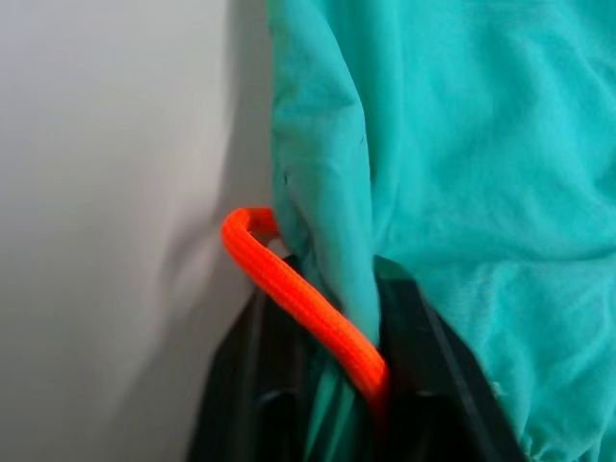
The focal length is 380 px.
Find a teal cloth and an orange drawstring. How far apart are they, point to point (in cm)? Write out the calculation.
Teal cloth: at (444, 129), depth ≈ 10.7 cm
Orange drawstring: at (272, 274), depth ≈ 6.4 cm
Gap in the image plane ≈ 5.8 cm
Depth gap = 10.7 - 6.4 = 4.3 cm
Straight-line distance = √(gap in the image plane² + depth gap²) = √(5.8² + 4.3²) = 7.2 cm
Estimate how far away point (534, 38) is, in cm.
12.1
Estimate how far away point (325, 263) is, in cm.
6.7
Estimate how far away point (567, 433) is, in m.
0.094
